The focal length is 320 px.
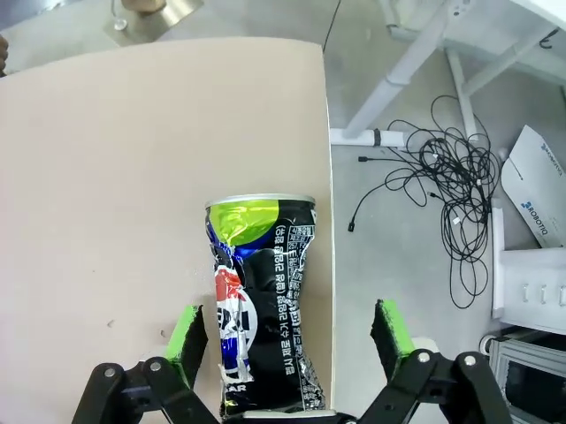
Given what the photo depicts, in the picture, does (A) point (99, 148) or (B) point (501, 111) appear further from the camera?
(B) point (501, 111)

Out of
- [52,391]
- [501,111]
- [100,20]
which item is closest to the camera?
[52,391]

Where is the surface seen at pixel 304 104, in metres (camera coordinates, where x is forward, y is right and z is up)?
(0.187, 0.013, 0.069)

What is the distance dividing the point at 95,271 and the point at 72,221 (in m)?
0.035

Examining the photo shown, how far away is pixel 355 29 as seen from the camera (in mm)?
1123

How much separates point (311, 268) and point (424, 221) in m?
0.994

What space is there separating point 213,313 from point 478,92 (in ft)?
4.773

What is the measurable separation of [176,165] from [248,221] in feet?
0.244

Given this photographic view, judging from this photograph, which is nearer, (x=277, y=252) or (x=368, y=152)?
(x=277, y=252)

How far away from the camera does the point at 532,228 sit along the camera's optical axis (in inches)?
41.67

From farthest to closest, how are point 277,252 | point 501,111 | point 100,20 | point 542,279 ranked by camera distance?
point 501,111 → point 100,20 → point 542,279 → point 277,252

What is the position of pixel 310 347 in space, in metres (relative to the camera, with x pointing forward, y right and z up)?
(0.171, 0.016, -0.074)

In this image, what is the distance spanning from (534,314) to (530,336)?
142 millimetres

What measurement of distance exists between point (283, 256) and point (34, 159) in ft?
0.591

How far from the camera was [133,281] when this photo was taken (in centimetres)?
16.6

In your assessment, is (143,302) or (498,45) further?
(498,45)

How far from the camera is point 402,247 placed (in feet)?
3.369

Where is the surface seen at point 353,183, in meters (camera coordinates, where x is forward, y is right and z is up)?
(1.038, 0.233, 0.113)

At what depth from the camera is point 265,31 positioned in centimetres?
107.8

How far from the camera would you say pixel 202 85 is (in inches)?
7.16

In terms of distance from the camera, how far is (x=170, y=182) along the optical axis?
174mm

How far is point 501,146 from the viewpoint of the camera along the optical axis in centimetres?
112.2

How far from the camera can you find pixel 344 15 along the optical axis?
1129 mm
